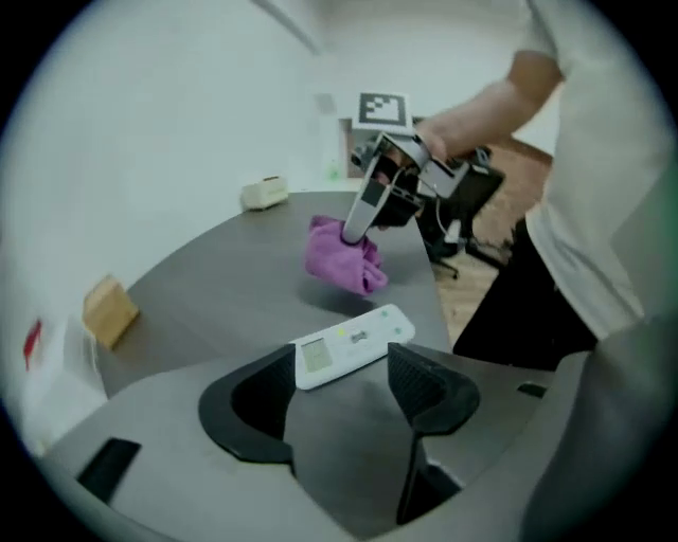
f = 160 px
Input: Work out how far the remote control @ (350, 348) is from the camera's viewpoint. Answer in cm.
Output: 14.6
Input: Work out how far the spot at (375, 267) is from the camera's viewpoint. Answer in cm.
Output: 20.4
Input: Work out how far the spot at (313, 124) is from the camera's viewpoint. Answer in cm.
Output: 111.4
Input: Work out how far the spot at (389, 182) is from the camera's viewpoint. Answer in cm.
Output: 15.6
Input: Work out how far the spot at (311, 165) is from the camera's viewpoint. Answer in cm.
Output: 123.1
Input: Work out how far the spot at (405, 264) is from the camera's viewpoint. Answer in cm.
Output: 27.8
